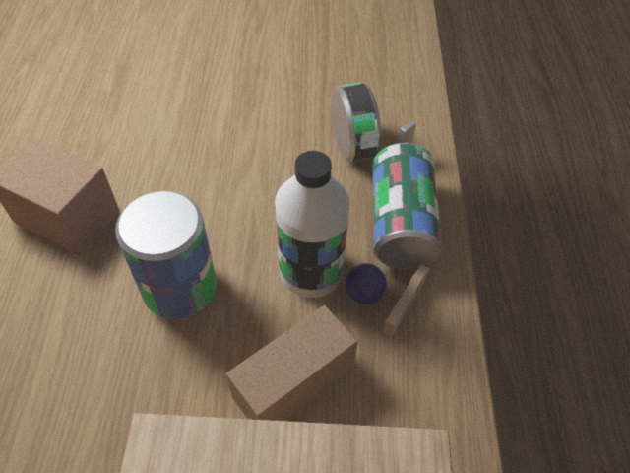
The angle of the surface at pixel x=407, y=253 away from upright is 0 deg.
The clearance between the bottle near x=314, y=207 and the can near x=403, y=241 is 2.9 centimeters.
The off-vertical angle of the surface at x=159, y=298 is 0 deg.
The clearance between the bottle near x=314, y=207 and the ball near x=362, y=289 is 0.8 centimeters.
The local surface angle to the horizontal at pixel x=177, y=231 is 0 deg.
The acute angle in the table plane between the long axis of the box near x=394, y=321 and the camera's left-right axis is 58 deg.
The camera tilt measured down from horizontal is 54 deg.
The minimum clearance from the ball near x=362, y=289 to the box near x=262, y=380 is 4.0 centimeters.
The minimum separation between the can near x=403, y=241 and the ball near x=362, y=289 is 1.1 centimeters.
